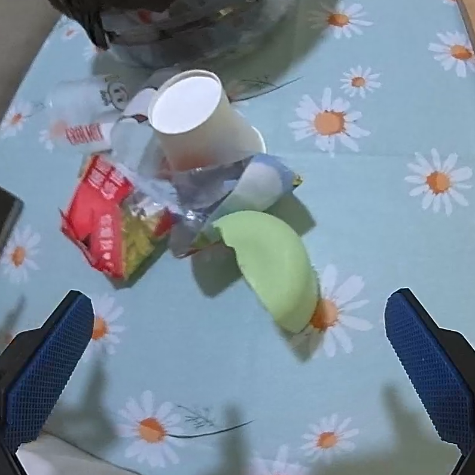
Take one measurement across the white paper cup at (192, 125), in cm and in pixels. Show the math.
Physical size ≈ 5.2 cm
Opposite edges: (159, 141), (232, 107)
Size in the image = √((232 - 159)² + (141 - 107)²) = 81 px
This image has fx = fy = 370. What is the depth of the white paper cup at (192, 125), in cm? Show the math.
Depth = focal length × physical size / size in the image = 370 × 5.2 / 81 = 23.8 cm
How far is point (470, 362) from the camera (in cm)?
6.9
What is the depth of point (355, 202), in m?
0.265
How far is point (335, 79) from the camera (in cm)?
31.6
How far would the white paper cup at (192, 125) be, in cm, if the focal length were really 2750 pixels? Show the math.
Depth = focal length × physical size / size in the image = 2750 × 5.2 / 81 = 176.5 cm
